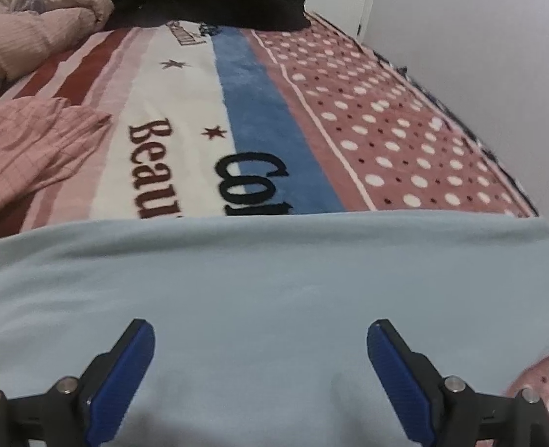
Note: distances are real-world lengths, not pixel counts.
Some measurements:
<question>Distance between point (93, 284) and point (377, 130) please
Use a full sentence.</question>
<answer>The distance from point (93, 284) to point (377, 130) is 349 mm.</answer>
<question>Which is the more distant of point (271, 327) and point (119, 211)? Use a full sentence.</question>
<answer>Of point (271, 327) and point (119, 211), the one farther from the camera is point (119, 211).</answer>
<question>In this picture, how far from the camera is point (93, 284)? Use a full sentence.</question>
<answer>Point (93, 284) is at a depth of 176 mm.</answer>
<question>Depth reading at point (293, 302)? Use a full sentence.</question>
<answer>Point (293, 302) appears at a camera distance of 184 mm.</answer>
